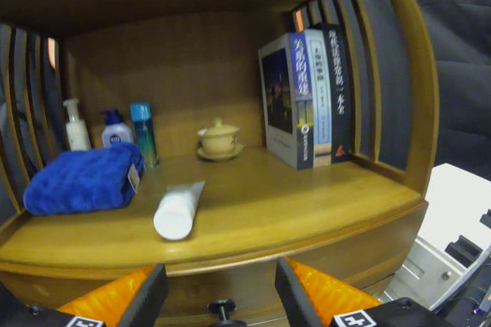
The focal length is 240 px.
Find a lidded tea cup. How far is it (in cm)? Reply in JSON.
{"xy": [219, 140], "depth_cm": 46.4}
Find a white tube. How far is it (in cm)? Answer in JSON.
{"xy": [178, 211], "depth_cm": 23.2}
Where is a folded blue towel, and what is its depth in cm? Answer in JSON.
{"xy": [85, 180], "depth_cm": 31.1}
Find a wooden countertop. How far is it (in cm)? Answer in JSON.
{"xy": [257, 205], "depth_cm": 29.8}
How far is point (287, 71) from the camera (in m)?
0.35
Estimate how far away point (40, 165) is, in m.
0.36
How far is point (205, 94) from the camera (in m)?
0.53
